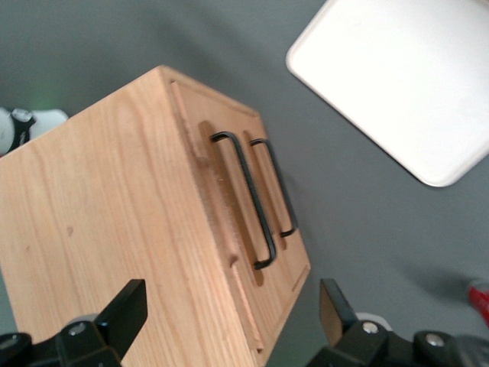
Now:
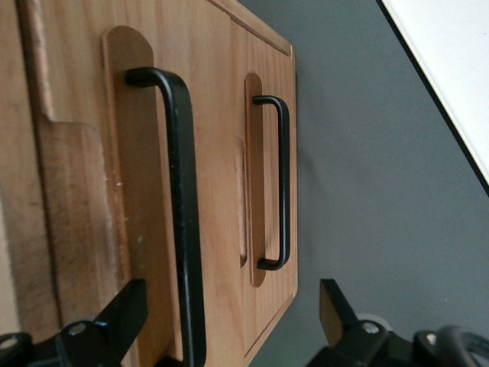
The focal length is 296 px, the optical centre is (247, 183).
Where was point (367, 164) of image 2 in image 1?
[320, 166]
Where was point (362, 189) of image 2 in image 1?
[323, 181]
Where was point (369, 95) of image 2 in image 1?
[307, 126]
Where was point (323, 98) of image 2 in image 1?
[281, 136]
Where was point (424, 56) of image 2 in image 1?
[328, 98]
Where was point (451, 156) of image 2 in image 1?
[362, 145]
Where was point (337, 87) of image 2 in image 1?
[287, 127]
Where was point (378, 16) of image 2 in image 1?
[296, 84]
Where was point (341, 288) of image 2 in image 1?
[334, 251]
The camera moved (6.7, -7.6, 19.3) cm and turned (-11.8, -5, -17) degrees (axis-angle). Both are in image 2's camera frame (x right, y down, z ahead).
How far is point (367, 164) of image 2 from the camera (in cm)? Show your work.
Match in image 1: (320, 166)
Lens distortion: small
With the camera's turn undone = (320, 166) rotated by (11.8, 5, 17) degrees = (361, 130)
Disparity in y = 130 - 164 = -34 px
Pixels from centre = 130 - 183 = -53 px
Depth = (focal length × move down - pixels from centre × move ahead) / disparity = (296 × (-7.6) - (-53) × 19.3) / (-34) = (-2249.6 - (-1022.9)) / (-34) = -1226.7 / (-34) = 36.1 cm
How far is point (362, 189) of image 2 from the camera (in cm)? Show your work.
Match in image 1: (323, 181)
Lens distortion: small
With the camera's turn undone = (323, 181) rotated by (11.8, 5, 17) degrees = (359, 147)
Disparity in y = 147 - 189 = -42 px
Pixels from centre = 147 - 183 = -36 px
Depth = (focal length × move down - pixels from centre × move ahead) / disparity = (296 × (-7.6) - (-36) × 19.3) / (-42) = (-2249.6 - (-694.8)) / (-42) = -1554.8 / (-42) = 37.0 cm
